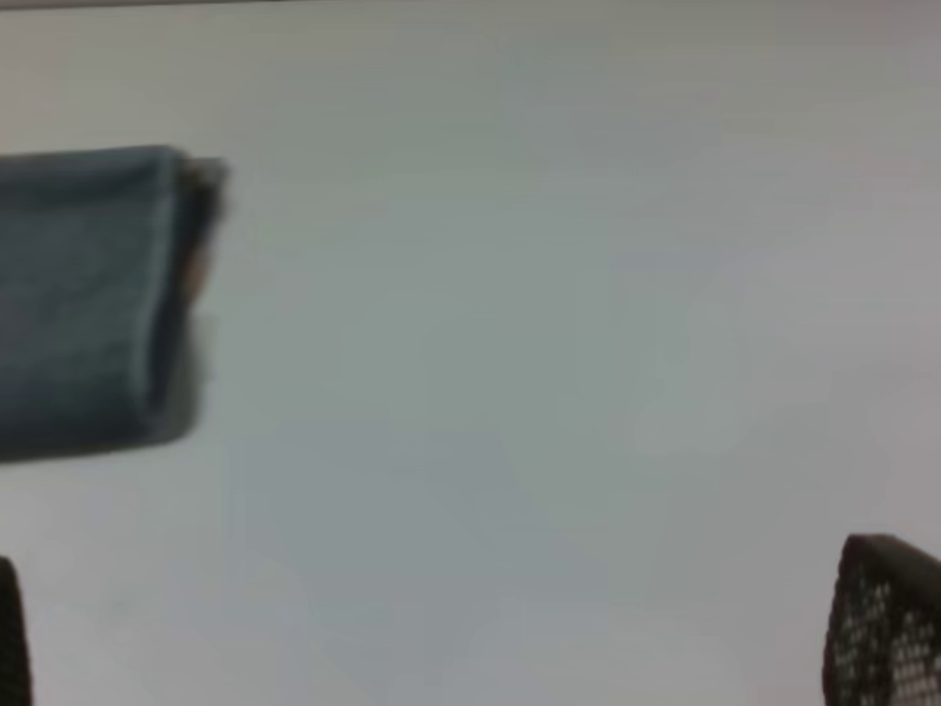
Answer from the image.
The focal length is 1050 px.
[request] After a 26 cm push forward along its pointing axis, is the end effector still shy of the towel located at x=12, y=300? Answer in JSON.
[reply] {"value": true}
[request] Work out how far left or right the towel located at x=12, y=300 is from the claw. I need it in centimeters. Answer in JSON. Use signs: + is right.
[reply] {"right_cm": -16.6}
